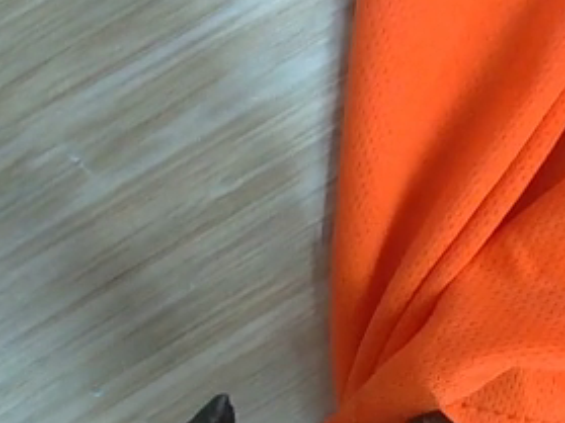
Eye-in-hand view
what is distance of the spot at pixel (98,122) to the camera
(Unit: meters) 0.146m.
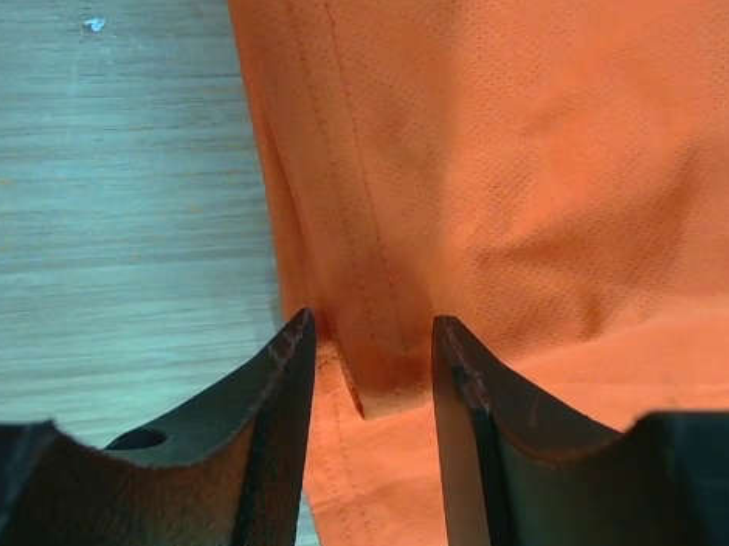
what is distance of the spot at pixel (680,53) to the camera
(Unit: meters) 0.136m.
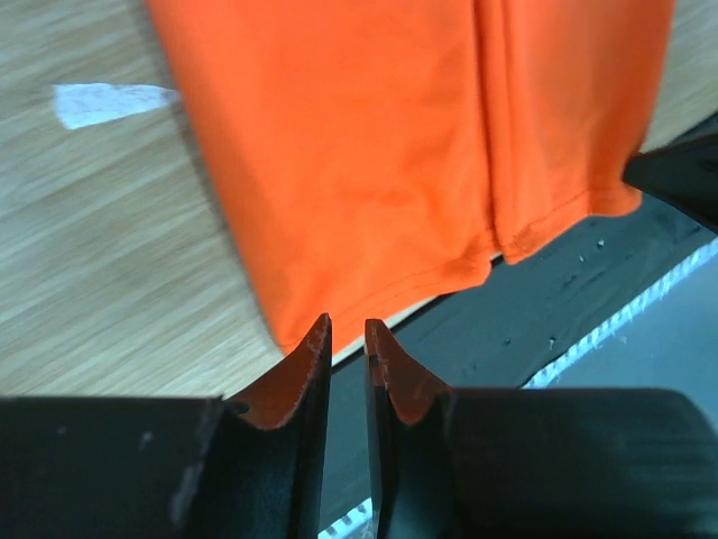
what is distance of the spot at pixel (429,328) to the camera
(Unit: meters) 0.237m.
